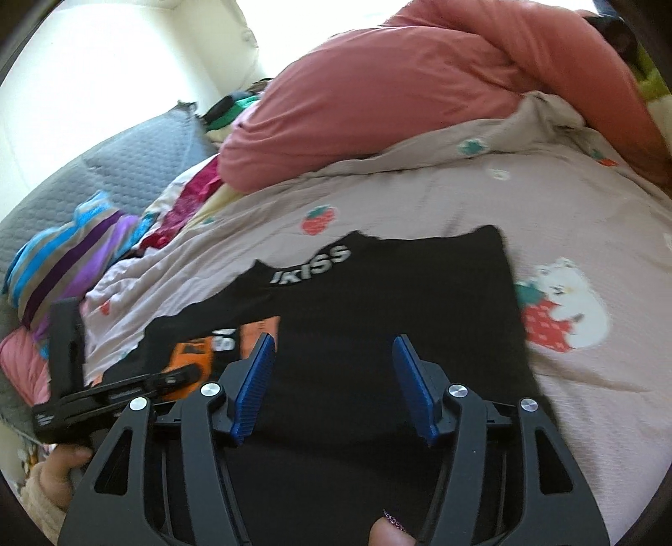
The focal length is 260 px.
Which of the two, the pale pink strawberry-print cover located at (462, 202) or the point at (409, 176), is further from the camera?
Given the pale pink strawberry-print cover located at (462, 202) and the point at (409, 176), the farther one from the lens is the point at (409, 176).
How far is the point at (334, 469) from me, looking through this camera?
The distance from the camera to the point at (334, 469) is 12.7 cm.
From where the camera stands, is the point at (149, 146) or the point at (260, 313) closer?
In this photo, of the point at (149, 146) and the point at (260, 313), the one closer to the camera is the point at (260, 313).
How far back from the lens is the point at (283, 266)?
In this image, the depth of the point at (283, 266) is roughly 32.6 cm.
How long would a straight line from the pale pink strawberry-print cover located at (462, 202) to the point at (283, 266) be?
Taking depth into account, the pale pink strawberry-print cover located at (462, 202) and the point at (283, 266) are 23.8 cm apart.
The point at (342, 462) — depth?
Looking through the camera, the point at (342, 462) is about 12.9 cm away.
